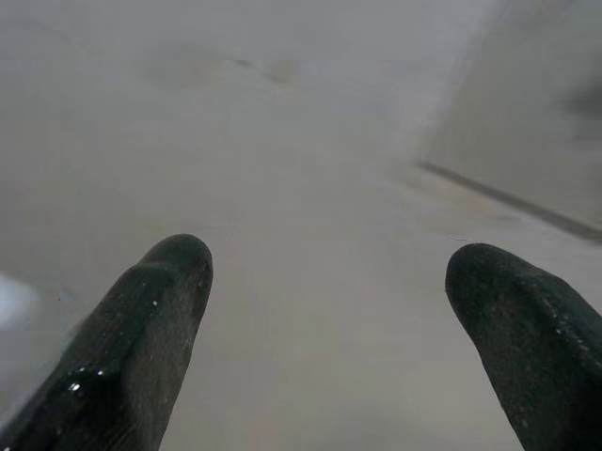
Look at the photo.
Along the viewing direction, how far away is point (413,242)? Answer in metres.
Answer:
0.371 m
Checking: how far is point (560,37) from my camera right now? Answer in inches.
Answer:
11.5 in
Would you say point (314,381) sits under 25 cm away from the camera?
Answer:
no
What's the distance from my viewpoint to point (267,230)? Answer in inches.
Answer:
15.7 in
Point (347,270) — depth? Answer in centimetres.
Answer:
39.5 cm
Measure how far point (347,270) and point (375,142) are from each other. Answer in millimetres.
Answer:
132 mm
